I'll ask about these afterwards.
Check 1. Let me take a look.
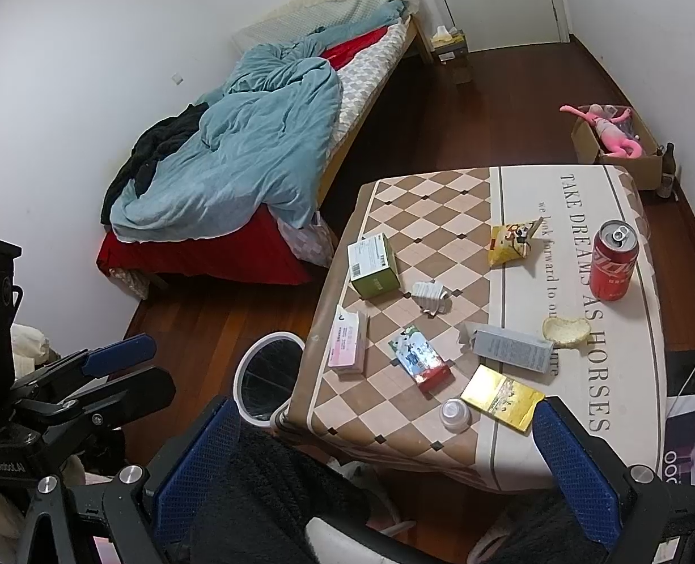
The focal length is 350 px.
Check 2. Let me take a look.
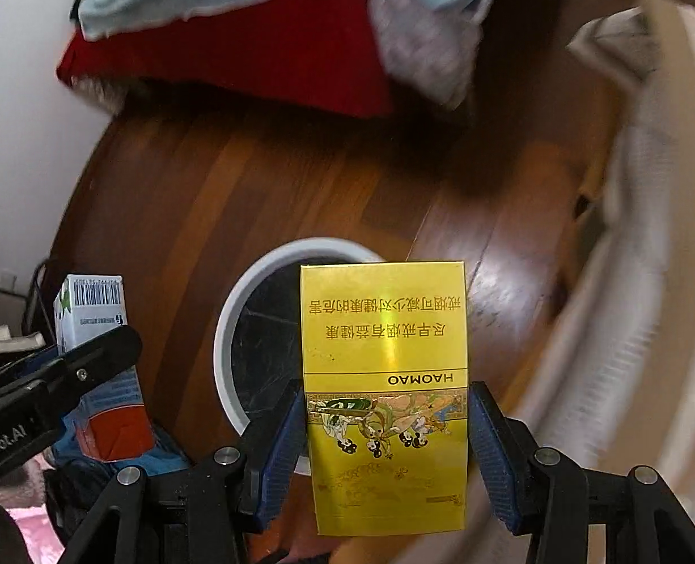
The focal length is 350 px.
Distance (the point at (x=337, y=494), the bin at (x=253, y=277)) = 12 inches.
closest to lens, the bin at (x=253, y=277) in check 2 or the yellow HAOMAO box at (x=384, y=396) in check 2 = The yellow HAOMAO box.
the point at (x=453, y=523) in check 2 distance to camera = 4 inches.
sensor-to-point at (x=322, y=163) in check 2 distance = 29 inches.
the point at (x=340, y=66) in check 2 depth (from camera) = 19 inches.
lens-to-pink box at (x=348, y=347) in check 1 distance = 21 inches.
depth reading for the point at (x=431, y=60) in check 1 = 90 inches.
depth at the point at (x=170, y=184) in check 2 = 37 inches.
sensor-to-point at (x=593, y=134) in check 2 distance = 21 inches.
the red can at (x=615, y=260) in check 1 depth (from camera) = 13 inches.
